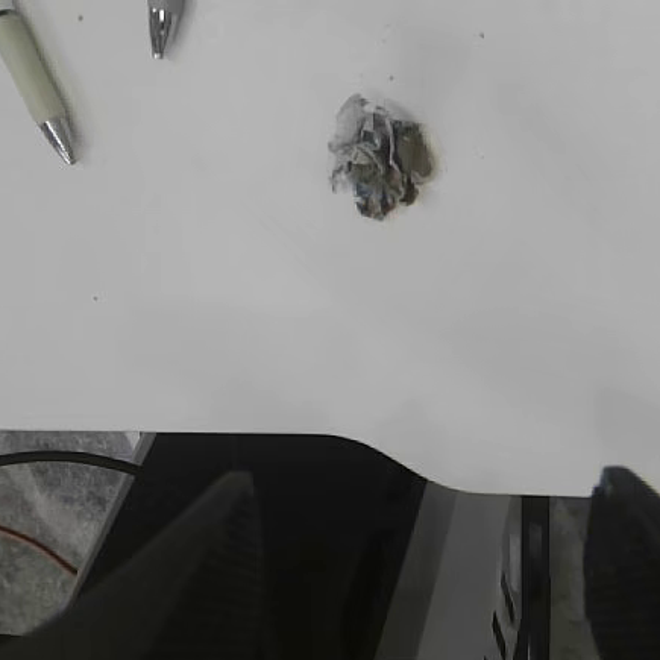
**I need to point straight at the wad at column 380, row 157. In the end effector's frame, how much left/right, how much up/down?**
1.0 cm to the left / 2.5 cm up

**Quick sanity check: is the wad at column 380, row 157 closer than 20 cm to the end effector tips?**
Yep

